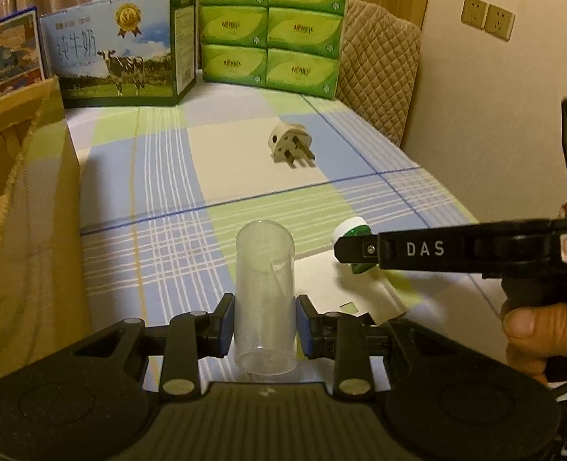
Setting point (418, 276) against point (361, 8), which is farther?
point (361, 8)

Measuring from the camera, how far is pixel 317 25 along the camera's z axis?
425 mm

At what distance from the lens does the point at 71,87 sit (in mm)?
407

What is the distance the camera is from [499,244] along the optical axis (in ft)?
0.295

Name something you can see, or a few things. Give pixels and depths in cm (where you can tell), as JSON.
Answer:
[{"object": "open cardboard box", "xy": [33, 198], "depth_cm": 13.3}, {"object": "quilted cushion", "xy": [379, 61], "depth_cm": 69.5}, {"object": "milk carton", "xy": [122, 53], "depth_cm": 37.2}, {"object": "white three-pin plug adapter", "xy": [289, 142], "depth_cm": 34.7}, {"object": "clear plastic cup", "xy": [265, 295]}]

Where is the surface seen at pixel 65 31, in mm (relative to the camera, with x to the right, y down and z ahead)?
(-367, -342, 324)

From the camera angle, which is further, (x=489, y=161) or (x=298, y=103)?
(x=489, y=161)

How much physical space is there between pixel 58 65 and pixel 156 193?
1.242 feet

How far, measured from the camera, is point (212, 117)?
1.426 feet

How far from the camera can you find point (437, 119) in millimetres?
822

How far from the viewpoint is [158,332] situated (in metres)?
0.093

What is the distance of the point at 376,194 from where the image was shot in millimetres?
346

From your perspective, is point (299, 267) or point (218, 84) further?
point (218, 84)

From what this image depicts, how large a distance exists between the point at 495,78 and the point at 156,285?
0.897 meters

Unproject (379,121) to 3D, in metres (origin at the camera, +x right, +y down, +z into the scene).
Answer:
(0.286, -0.320, 0.822)

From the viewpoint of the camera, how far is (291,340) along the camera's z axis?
13.0 cm

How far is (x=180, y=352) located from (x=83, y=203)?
28.9cm

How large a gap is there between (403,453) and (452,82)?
3.183ft
